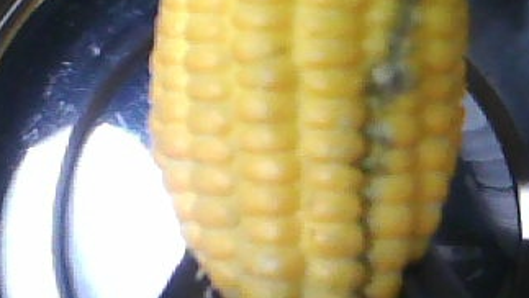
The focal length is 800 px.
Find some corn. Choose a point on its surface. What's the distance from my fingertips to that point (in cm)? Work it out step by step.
Where the fingertips would meet: pixel (289, 292), depth: about 11.7 cm
Corn: pixel (313, 30), depth: about 9.2 cm
Forward = object depth - fingertip depth = 9.2 - 11.7 = -2.5 cm
Right of the fingertips: about 0.3 cm
Down from the fingertips: about -3.7 cm
Straight-line distance = sqrt(forward^2 + right^2 + down^2) = sqrt((-2.5)^2 + 0.3^2 + (-3.7)^2) = 4.5 cm
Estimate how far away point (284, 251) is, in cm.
9.0
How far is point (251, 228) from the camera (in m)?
0.091
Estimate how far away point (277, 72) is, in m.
0.093
